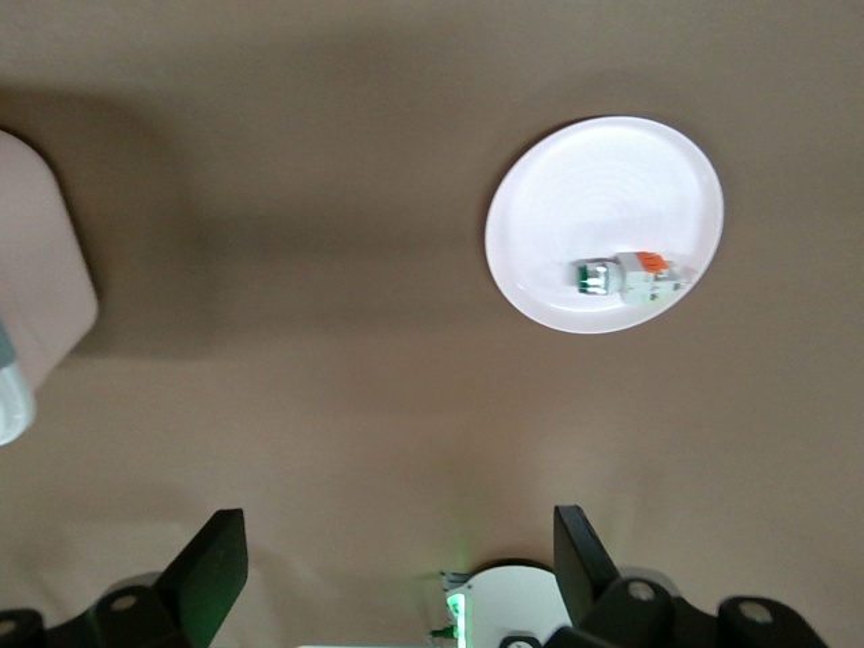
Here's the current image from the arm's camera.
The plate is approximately 18.5 centimeters in width.
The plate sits 41.1 centimeters from the camera.
